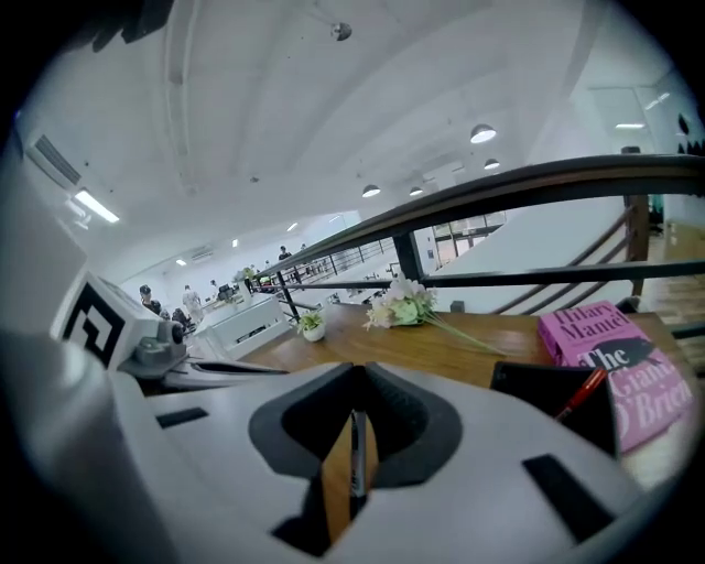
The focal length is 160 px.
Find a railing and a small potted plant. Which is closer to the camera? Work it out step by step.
Railing: pixel (492, 196), depth ≈ 26.5 cm
Small potted plant: pixel (312, 326), depth ≈ 44.4 cm
Comparison: 26.5 < 44.4
Closer: railing
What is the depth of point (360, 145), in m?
3.441
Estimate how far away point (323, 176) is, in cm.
415.4
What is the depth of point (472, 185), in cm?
28.9
